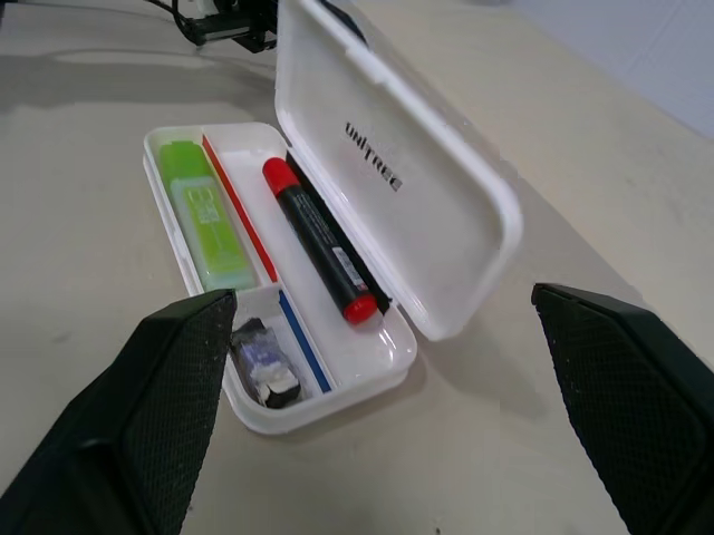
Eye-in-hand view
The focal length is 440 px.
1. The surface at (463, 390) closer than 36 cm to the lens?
yes
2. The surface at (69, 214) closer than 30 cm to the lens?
yes
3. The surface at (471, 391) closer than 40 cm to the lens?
yes
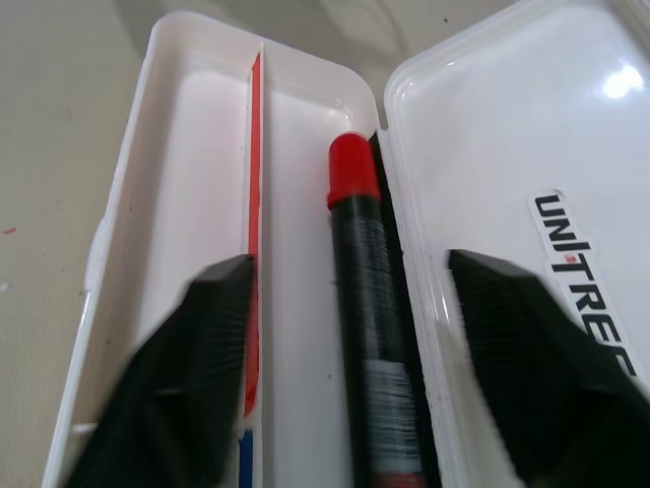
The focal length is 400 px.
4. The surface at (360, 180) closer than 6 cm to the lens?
no
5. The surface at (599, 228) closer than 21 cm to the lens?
yes
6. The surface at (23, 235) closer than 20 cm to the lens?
yes
